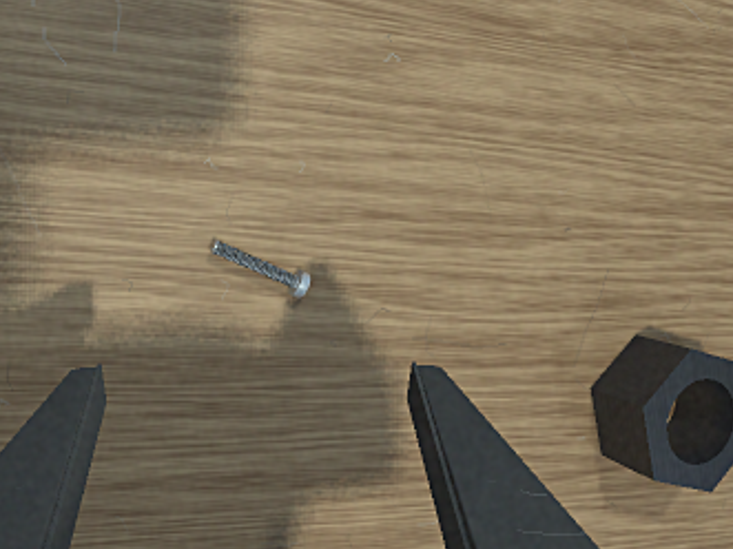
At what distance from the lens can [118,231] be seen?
0.447 feet

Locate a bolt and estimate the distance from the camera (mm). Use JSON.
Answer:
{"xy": [264, 268], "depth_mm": 146}

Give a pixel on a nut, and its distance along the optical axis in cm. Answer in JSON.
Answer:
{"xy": [696, 417], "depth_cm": 19.7}

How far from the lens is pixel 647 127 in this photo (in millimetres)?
188

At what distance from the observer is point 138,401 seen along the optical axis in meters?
0.14

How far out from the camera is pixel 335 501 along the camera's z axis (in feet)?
0.54

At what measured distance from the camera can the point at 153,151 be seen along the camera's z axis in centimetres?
13.7

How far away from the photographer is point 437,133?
6.44 inches
